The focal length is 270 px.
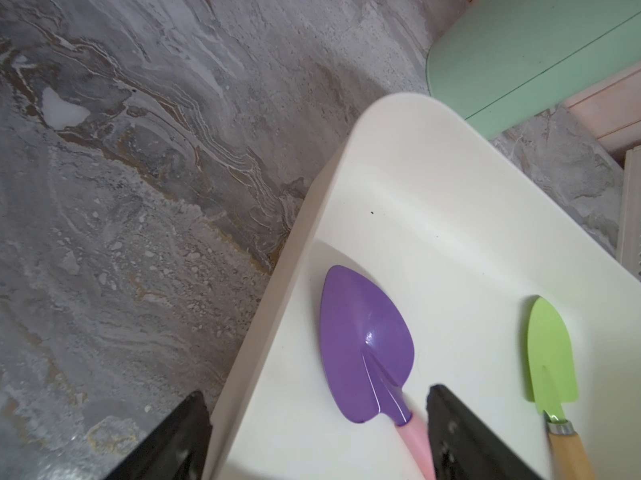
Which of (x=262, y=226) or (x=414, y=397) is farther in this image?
(x=414, y=397)

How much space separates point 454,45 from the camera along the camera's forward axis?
0.222 m

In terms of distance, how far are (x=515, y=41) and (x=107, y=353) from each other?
302mm

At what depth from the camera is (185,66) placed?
0.169m

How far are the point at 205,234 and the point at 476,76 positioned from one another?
22.7 cm

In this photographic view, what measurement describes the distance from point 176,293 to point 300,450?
0.116 meters

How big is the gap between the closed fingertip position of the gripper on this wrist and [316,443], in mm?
99

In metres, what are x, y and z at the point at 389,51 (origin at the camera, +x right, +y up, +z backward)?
(0.059, 0.153, -0.236)

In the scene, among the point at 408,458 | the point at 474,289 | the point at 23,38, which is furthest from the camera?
the point at 474,289

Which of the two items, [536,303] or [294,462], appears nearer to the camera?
[294,462]

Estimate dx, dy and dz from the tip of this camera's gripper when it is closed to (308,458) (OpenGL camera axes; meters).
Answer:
(-0.007, -0.074, -0.069)

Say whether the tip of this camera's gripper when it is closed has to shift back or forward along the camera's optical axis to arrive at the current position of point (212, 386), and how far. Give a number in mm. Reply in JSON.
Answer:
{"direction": "forward", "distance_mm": 57}

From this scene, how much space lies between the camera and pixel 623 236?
0.345m

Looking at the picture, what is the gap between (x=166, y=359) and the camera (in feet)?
0.474

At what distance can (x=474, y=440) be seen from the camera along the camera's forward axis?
2.65 inches

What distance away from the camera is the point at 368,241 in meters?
0.201

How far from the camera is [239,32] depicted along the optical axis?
18.6 centimetres

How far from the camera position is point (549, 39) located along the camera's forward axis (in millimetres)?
171

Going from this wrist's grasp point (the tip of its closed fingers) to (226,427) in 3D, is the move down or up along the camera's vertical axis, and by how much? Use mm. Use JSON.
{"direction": "down", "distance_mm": 26}

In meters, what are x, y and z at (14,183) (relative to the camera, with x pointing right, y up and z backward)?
(-0.149, 0.026, -0.131)

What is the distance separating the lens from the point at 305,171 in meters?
0.191

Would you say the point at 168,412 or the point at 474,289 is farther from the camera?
the point at 474,289

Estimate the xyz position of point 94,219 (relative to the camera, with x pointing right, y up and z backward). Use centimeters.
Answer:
(-11.9, 1.0, -14.1)

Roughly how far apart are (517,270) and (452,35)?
0.638ft

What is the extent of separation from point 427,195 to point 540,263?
0.375 feet

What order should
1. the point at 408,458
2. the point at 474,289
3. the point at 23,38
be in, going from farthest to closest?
the point at 474,289, the point at 408,458, the point at 23,38

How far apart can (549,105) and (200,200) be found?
0.261 meters
